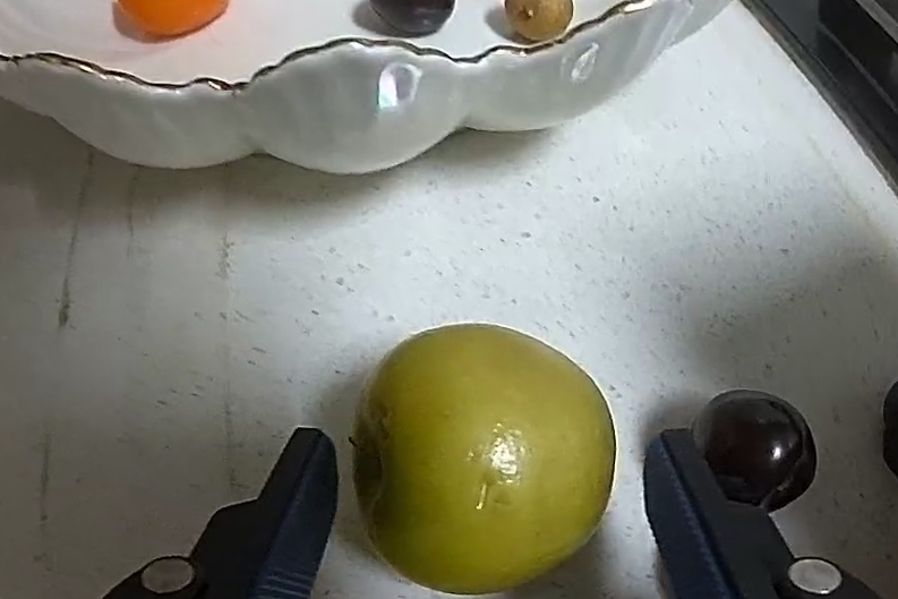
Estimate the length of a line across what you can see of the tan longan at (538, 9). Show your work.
Real size ≈ 2.2 cm
Edges: (504, 9), (573, 9)
Size in pixels = 573 - 504 = 69 px
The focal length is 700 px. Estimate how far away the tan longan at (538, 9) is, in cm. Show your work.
Depth = focal length × real size / size in pixels = 700 × 2.2 / 69 = 22.3 cm
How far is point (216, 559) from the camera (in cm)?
7.9
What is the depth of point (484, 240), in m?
0.18
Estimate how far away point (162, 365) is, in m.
0.16
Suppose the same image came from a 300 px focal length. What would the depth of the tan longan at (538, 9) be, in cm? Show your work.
Depth = focal length × real size / size in pixels = 300 × 2.2 / 69 = 9.6 cm
